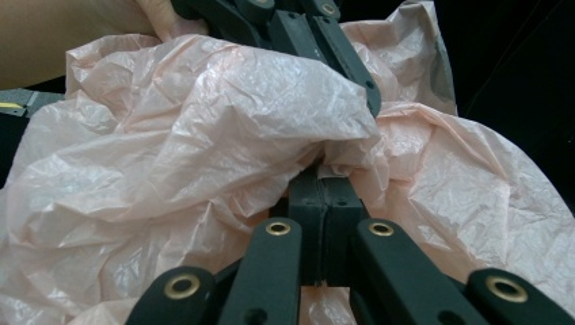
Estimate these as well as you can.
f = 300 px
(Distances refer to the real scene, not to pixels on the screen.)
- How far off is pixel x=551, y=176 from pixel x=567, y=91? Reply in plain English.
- Approximately 66 centimeters.
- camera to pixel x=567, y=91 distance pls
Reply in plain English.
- About 126 centimeters.
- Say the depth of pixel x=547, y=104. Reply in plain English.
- Approximately 133 centimeters.
